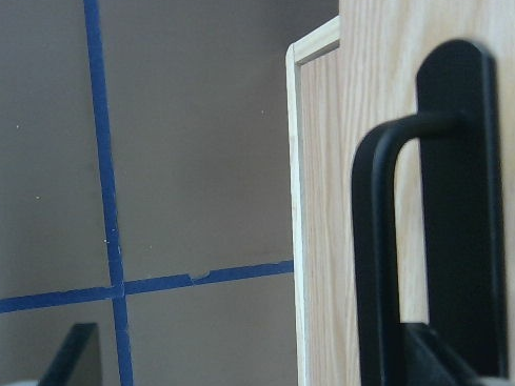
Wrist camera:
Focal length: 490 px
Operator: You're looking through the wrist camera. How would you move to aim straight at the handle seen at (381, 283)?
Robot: Right 3.7cm; up 2.4cm.
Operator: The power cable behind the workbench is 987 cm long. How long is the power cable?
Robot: 987 cm
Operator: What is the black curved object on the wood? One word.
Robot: Handle
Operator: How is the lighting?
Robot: Fairly even and soft
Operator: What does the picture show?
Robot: A close-up of a black handle on a light wooden panel, beside a grey surface marked with crossing blue lines.
